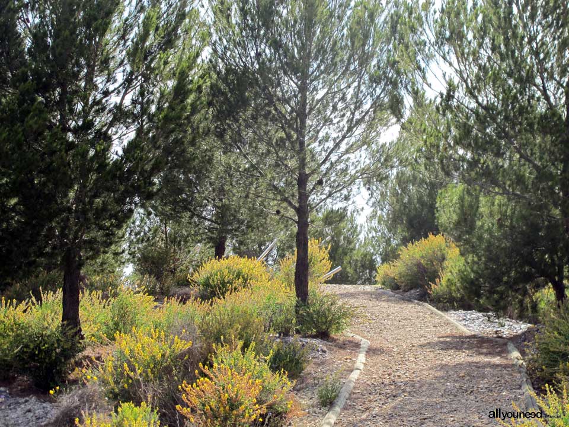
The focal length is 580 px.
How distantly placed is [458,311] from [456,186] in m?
3.10

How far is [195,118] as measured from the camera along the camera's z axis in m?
9.71

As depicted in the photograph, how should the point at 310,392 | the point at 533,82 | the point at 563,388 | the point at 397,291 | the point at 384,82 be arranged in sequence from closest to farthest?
the point at 563,388 → the point at 310,392 → the point at 533,82 → the point at 384,82 → the point at 397,291

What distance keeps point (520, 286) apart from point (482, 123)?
3018mm

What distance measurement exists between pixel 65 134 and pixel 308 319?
193 inches

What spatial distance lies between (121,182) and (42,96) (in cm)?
154

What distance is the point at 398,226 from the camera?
73.8ft

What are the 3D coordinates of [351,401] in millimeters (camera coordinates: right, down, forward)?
(751, 2118, 6547)

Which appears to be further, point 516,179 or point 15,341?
point 516,179

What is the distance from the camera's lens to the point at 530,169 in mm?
9078

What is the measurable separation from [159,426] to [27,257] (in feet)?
10.1

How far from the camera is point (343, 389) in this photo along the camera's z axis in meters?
6.84

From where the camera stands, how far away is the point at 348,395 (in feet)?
22.0

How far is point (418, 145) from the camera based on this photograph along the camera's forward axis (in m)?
9.84

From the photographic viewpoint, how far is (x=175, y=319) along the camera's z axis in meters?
7.53

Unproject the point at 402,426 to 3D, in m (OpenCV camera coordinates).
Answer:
(1.15, 2.07, 5.64)

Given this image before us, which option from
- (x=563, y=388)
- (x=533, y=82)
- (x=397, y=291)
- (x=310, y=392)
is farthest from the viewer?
(x=397, y=291)

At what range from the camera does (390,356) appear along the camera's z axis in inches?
350

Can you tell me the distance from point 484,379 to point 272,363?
2.57 metres

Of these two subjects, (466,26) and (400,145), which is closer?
(466,26)

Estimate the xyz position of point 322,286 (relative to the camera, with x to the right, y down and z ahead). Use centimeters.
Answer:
(95, 183, 1470)

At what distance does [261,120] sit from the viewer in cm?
1026

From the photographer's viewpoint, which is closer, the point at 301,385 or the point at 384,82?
the point at 301,385
